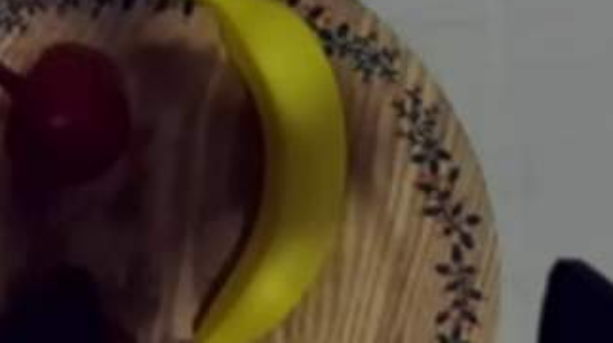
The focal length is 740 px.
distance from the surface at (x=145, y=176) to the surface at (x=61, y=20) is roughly 7 cm
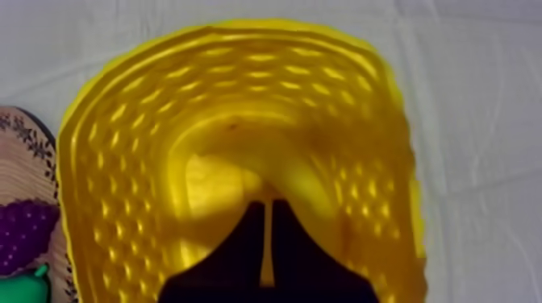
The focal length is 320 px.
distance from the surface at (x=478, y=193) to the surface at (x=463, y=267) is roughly 7 cm
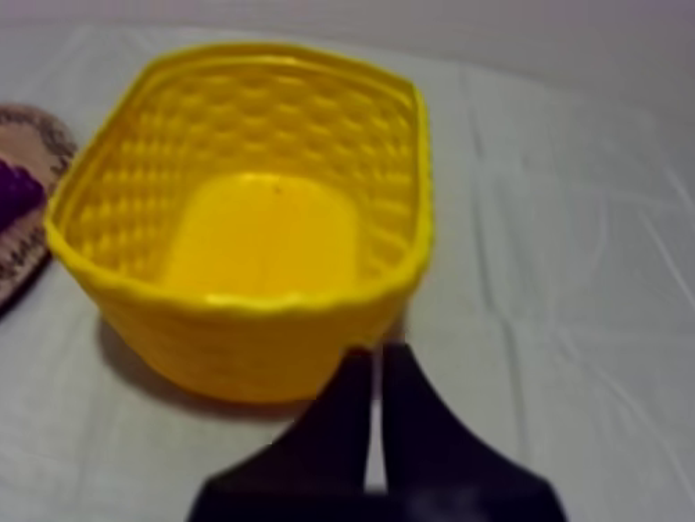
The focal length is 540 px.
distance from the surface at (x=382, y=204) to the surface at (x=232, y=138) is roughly 13 cm
